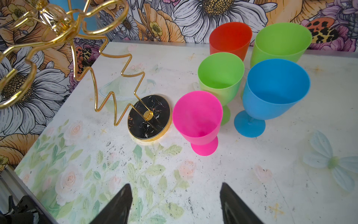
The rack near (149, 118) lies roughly 32.9 centimetres from the fingertips.
